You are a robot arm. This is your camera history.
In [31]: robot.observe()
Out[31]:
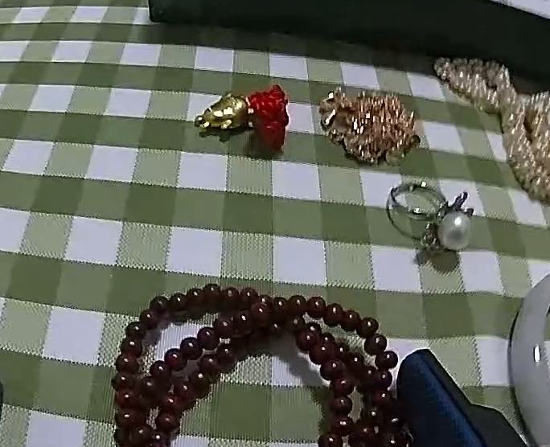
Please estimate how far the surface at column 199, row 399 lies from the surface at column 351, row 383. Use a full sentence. The direct distance between the surface at column 199, row 399 and the surface at column 351, row 383 works out to 37 mm.
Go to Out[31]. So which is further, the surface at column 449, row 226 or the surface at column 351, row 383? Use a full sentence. Comparing how far the surface at column 449, row 226 and the surface at column 351, row 383 are from the camera, the farther is the surface at column 449, row 226.
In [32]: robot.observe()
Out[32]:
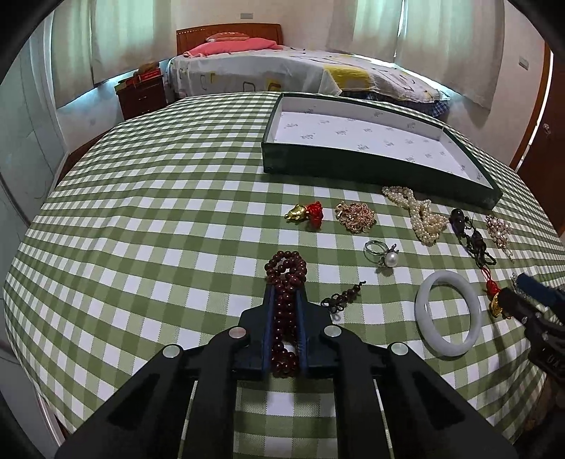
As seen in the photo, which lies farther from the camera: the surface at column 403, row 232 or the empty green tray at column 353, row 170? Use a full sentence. Given the surface at column 403, row 232 and the empty green tray at column 353, row 170, the farther one from the lens is the empty green tray at column 353, row 170.
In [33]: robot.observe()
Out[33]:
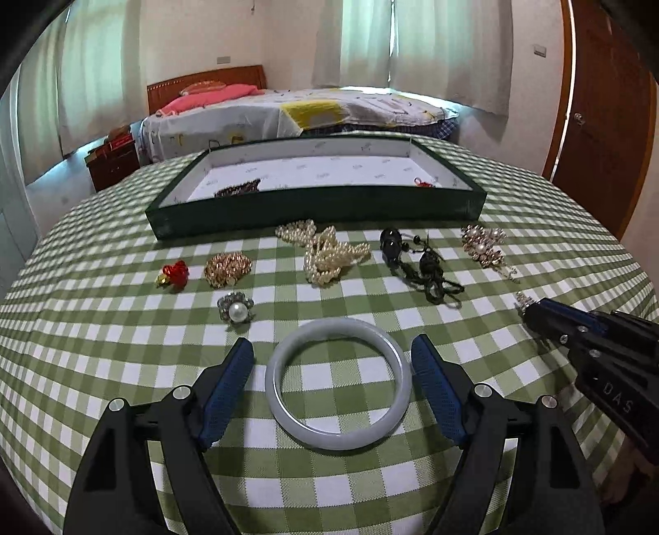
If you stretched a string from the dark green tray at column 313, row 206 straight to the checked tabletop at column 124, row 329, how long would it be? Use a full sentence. The vector from the dark green tray at column 313, row 206 to the checked tabletop at column 124, row 329 has a length of 178 mm.
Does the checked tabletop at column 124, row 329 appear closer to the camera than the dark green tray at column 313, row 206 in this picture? Yep
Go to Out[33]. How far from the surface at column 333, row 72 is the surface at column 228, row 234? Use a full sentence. As the crow flies, the surface at column 228, row 234 to the surface at column 333, row 72 is 2219 mm.
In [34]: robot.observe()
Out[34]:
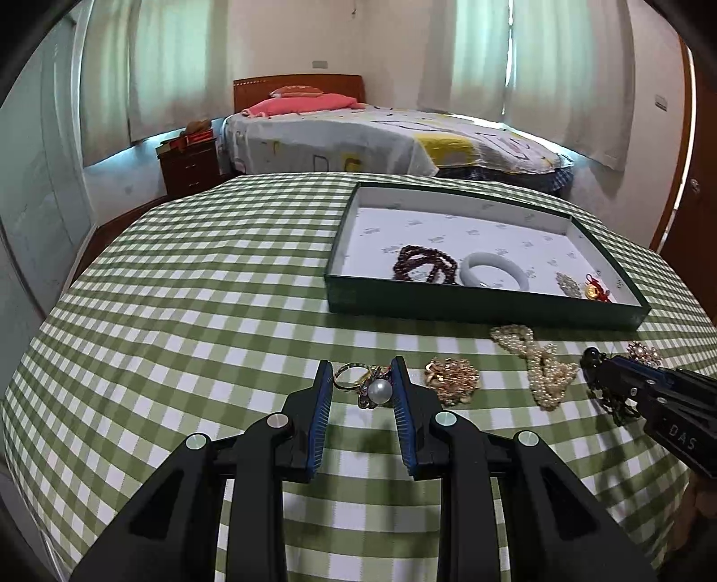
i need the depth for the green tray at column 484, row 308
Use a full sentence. The estimated depth of the green tray at column 484, row 308 from the camera is 186 mm.
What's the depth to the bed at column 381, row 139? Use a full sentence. From where the picture was taken, the bed at column 381, row 139 is about 616 mm away.
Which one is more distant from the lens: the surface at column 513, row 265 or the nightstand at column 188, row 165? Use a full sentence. For the surface at column 513, row 265 versus the nightstand at column 188, row 165, the deeper object is the nightstand at column 188, row 165.
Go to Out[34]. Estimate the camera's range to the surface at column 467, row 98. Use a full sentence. The camera sees the surface at column 467, row 98 at a depth of 1483 mm.
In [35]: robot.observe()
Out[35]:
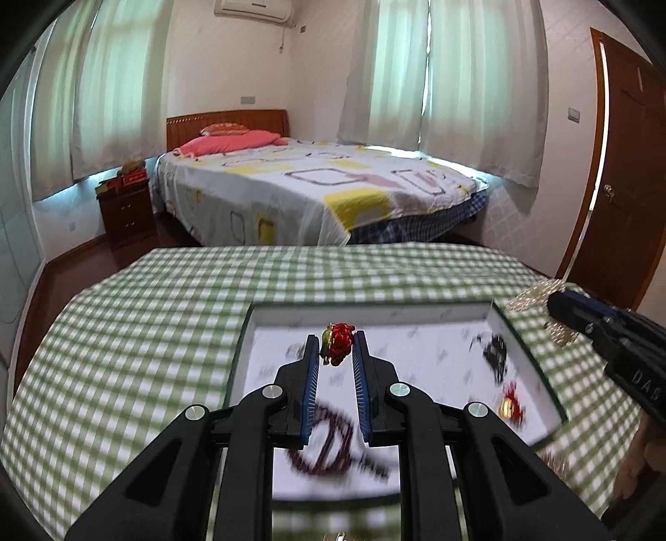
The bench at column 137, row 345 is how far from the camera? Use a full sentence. The scene depth at the bench at column 137, row 345 is 249 mm.
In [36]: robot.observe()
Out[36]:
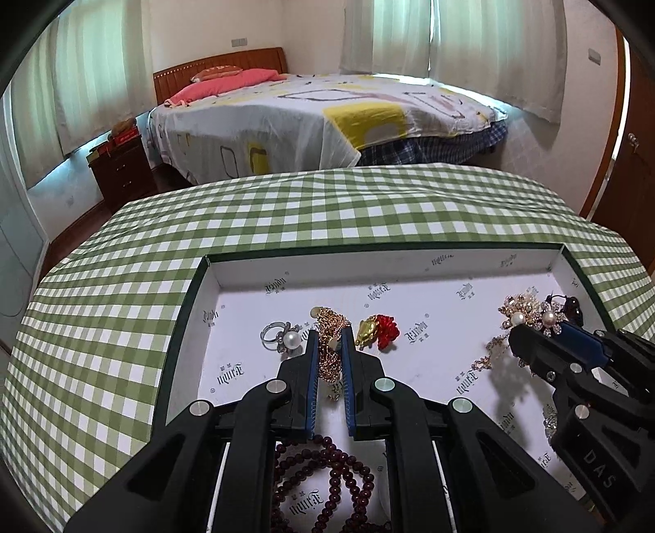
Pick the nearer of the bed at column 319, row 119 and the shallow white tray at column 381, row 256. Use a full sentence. Weighing the bed at column 319, row 119 against the shallow white tray at column 381, row 256 for camera distance, the nearer is the shallow white tray.
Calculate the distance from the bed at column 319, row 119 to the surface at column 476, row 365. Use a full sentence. The segment joining the bed at column 319, row 119 and the surface at column 476, row 365 has a length of 413 mm.
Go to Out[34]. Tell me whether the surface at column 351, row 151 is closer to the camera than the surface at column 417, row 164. Nope
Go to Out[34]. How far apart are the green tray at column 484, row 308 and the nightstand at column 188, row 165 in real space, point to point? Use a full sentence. distance from the green tray at column 484, row 308 to the nightstand at column 188, row 165 is roughly 2157 mm
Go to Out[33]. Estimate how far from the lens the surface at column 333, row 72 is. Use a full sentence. The depth of the surface at column 333, row 72 is 1642 mm.
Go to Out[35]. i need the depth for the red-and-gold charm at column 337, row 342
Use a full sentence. In camera coordinates, the red-and-gold charm at column 337, row 342 has a depth of 111 mm.
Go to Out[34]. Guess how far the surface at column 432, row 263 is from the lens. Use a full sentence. The surface at column 432, row 263 lies at roughly 256 mm from the camera.
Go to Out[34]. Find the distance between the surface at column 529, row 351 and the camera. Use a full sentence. The surface at column 529, row 351 has a depth from the camera of 170 mm.
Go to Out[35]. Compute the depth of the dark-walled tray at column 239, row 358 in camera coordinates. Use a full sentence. The dark-walled tray at column 239, row 358 appears at a camera distance of 230 mm.
